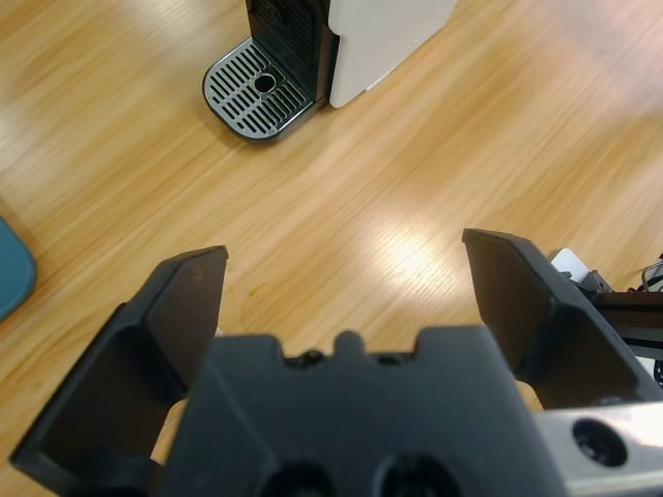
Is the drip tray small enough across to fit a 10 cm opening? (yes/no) yes
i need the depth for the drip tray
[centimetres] roughly 27.5 cm
